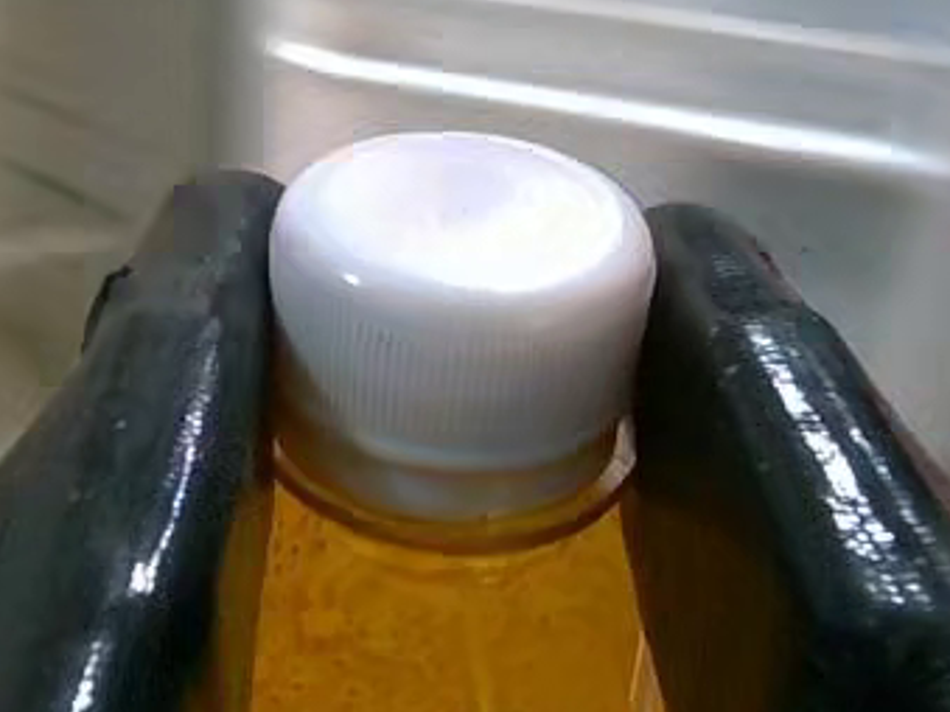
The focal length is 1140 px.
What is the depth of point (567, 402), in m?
0.08
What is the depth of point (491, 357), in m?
0.08
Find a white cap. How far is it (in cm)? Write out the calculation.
Position in the image: (460, 276)
Edge pixels: (281, 326), (643, 326)
Size in pixels = 643 − 281 = 362 px
Real size ≈ 2.6 cm
Depth = focal length × real size / size in pixels = 1140 × 2.6 / 362 = 8.2 cm
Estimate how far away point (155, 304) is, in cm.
7.5
